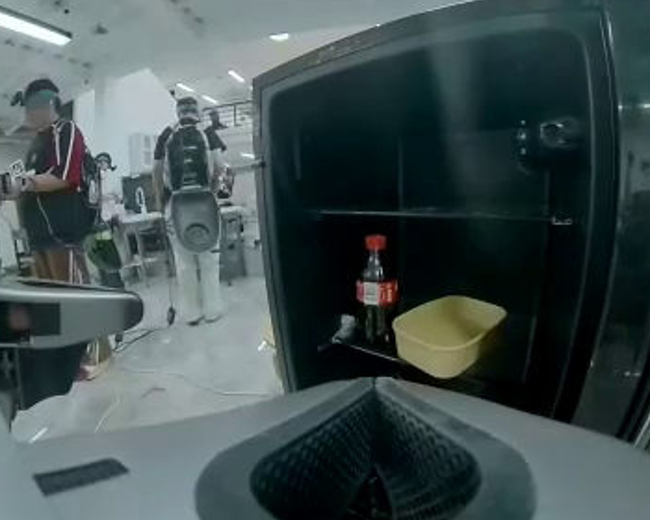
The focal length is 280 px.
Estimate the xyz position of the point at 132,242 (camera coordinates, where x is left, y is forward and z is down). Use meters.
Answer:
(2.376, 3.235, -0.205)

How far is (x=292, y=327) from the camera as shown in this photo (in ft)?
1.248

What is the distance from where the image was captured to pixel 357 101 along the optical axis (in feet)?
0.941

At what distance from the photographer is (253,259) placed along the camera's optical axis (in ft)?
10.849

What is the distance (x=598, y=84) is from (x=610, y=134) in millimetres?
35

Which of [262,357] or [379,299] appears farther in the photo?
[262,357]

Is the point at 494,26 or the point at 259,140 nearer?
the point at 494,26

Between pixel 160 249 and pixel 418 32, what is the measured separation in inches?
153.33

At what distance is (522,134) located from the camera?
0.190 meters

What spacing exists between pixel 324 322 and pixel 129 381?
1.602m

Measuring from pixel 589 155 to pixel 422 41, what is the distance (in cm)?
15.2

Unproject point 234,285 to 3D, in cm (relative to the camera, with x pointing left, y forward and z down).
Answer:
(95.6, 297.5, 26.4)

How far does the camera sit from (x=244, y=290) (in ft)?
9.144

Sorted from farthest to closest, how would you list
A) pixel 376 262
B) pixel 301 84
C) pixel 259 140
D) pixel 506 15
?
pixel 376 262, pixel 259 140, pixel 301 84, pixel 506 15

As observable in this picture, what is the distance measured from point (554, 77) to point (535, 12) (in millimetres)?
51

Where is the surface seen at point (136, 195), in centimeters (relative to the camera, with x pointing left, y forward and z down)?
(246.6, 337.8, -80.4)

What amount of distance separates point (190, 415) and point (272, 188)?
4.225 ft

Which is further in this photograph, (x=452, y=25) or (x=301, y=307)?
(x=301, y=307)

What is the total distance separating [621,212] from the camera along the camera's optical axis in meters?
0.105

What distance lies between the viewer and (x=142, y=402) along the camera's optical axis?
1247 mm

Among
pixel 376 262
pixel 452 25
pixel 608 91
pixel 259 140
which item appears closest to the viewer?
pixel 608 91

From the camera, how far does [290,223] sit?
0.357m

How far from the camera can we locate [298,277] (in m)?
0.376
